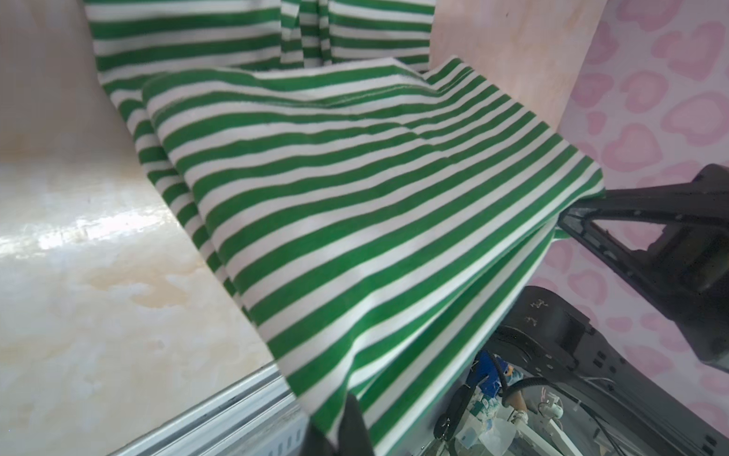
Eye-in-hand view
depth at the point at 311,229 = 8.9 centimeters.
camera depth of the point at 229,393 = 21.3 centimeters.
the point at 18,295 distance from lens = 11.0 centimeters.
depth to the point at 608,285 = 61.8 centimeters.
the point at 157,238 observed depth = 14.1 centimeters.
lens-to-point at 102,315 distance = 13.5 centimeters.
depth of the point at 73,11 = 9.6 centimeters.
